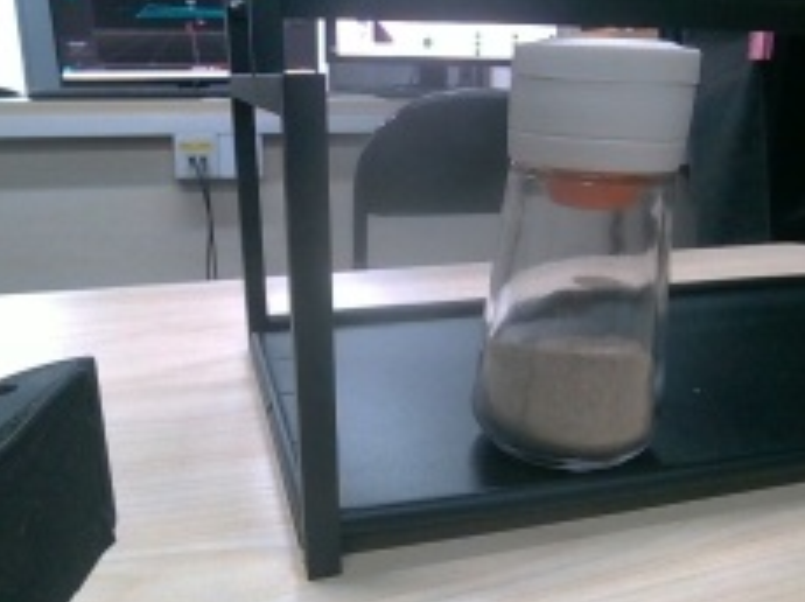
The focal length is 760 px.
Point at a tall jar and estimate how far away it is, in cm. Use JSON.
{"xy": [565, 393], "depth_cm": 31.2}
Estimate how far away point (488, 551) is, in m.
0.288
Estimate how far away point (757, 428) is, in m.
0.353
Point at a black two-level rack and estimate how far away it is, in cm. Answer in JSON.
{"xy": [397, 474], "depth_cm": 31.9}
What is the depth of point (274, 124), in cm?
159.5
